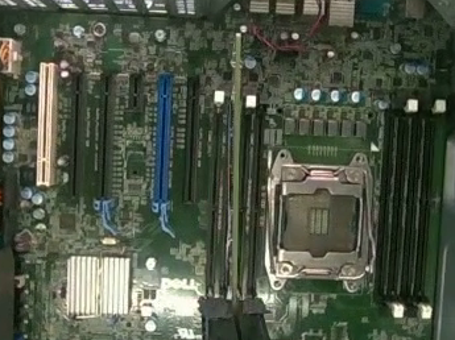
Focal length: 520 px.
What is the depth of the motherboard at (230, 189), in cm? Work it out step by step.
Real span ≈ 30.5 cm
Edges: (20, 198), (441, 181)
Apparent span = √((441 − 20)² + (198 − 181)²) = 421 px
Depth = focal length × real span / apparent span = 520 × 30.5 / 421 = 37.7 cm
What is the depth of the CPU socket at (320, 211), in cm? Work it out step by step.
Real span ≈ 8.3 cm
Edges: (319, 278), (321, 164)
Apparent span = √((321 − 319)² + (278 − 164)²) = 114 px
Depth = focal length × real span / apparent span = 520 × 8.3 / 114 = 37.9 cm
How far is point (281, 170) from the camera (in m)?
0.376
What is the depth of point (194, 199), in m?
0.370
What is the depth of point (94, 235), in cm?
37.7
